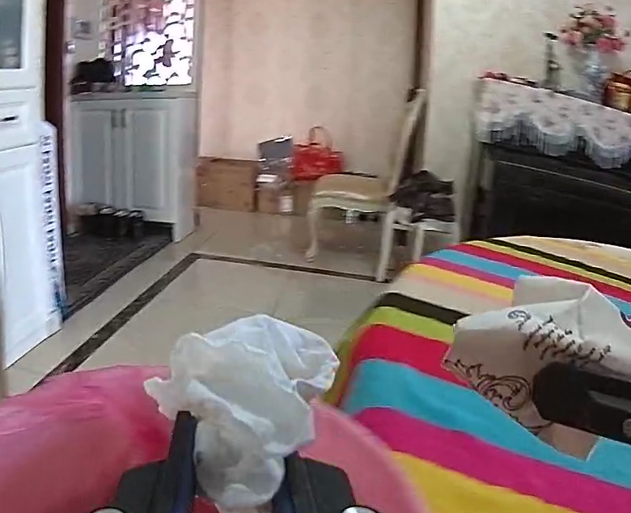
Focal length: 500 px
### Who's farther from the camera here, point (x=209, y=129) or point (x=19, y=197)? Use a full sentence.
Of point (x=209, y=129) and point (x=19, y=197), the more distant from the viewpoint is point (x=209, y=129).

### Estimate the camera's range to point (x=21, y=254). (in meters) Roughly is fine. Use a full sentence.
Seen from the camera, point (x=21, y=254) lies at a depth of 1.6 metres.

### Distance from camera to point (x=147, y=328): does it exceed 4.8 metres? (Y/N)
N

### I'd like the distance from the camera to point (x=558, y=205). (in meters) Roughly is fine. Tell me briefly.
The camera is separated from point (x=558, y=205) by 2.3 metres.

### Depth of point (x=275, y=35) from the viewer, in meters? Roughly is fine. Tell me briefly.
Point (x=275, y=35) has a depth from the camera of 3.9 metres.

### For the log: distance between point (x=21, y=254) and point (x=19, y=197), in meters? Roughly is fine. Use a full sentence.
The real-world distance between point (x=21, y=254) and point (x=19, y=197) is approximately 0.2 metres.

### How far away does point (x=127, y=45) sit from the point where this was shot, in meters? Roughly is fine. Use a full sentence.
From the look of it, point (x=127, y=45) is 3.1 metres from the camera.

